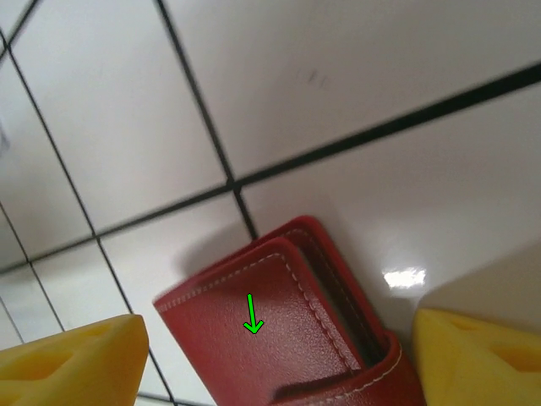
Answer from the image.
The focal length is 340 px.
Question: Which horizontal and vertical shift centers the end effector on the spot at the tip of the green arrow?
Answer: 7mm to the left and 6mm down

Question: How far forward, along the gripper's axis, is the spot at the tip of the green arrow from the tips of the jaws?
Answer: roughly 5mm

